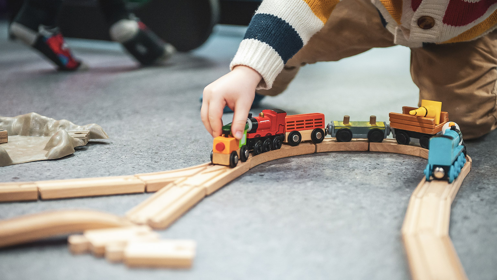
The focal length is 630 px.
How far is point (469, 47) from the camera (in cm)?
77.5
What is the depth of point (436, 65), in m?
0.791
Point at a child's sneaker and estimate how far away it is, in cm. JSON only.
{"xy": [48, 45], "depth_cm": 119.5}
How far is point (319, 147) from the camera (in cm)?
71.3
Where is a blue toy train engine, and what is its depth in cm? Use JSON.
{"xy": [446, 154], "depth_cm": 57.8}
